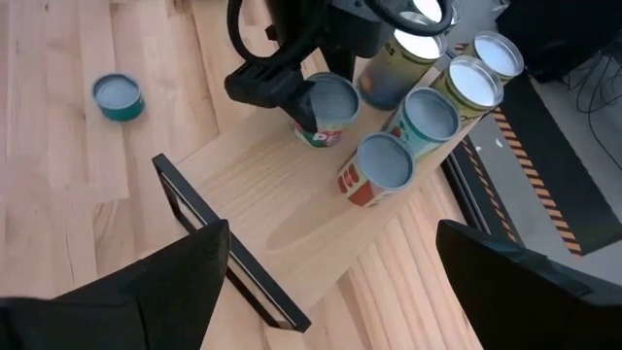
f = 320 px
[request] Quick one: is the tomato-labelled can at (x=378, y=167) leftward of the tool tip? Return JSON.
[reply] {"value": false}
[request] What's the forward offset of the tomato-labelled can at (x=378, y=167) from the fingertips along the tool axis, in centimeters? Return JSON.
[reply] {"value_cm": 20.4}
